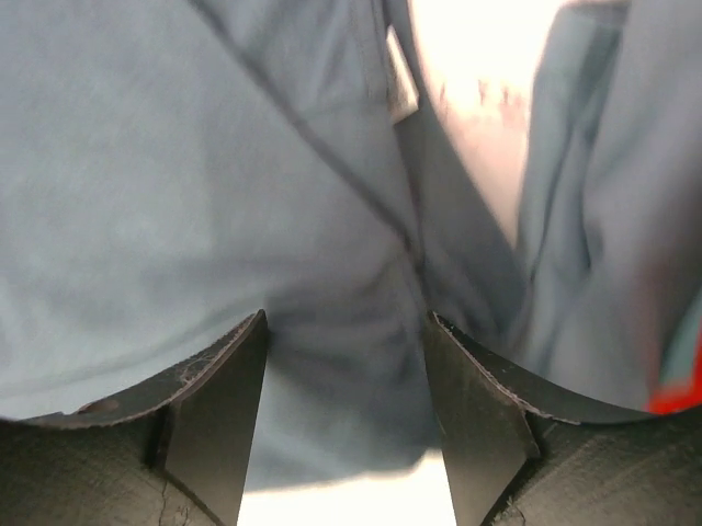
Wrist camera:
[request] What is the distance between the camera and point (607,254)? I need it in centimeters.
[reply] Close to 11.8 cm.
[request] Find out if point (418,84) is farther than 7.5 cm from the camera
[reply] Yes
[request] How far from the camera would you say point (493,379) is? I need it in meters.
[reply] Point (493,379) sits about 0.087 m away.
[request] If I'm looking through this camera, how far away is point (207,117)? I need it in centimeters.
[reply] Around 15.2 cm.
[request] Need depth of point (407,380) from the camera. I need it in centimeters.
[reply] Somewhere near 15.4 cm.
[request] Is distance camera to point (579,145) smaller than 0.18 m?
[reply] Yes
